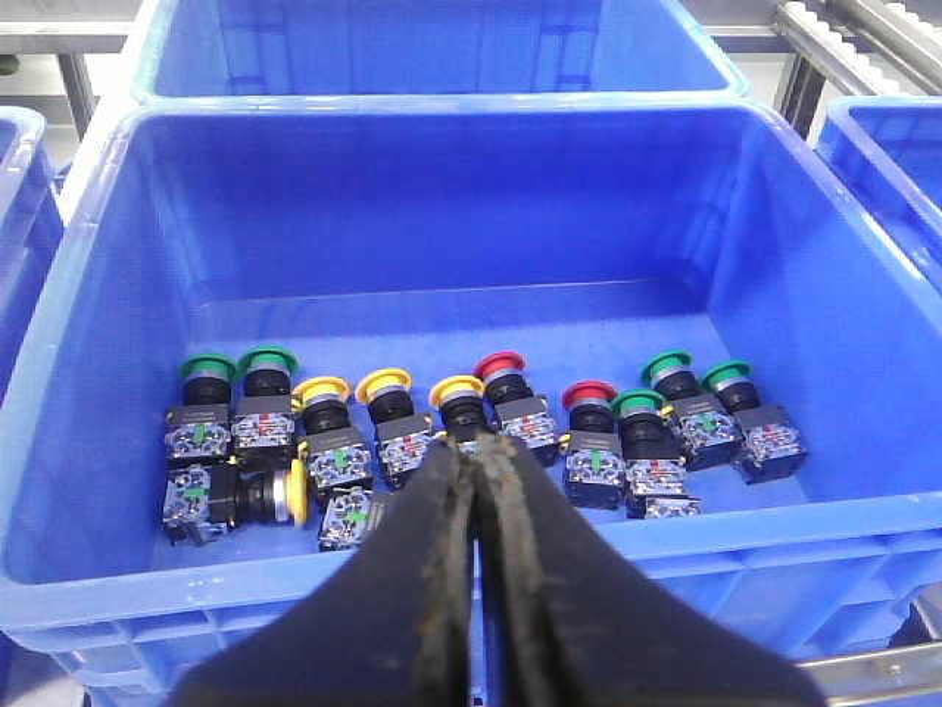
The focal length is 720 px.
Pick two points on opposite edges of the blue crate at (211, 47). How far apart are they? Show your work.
Actual span ≈ 42.6 cm
Edges: (144, 50), (715, 45)
Apparent span = sqrt((715 - 144)^2 + (50 - 45)^2) = 571 px
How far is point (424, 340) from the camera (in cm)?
54.0
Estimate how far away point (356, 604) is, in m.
0.07
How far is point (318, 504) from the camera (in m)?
0.42
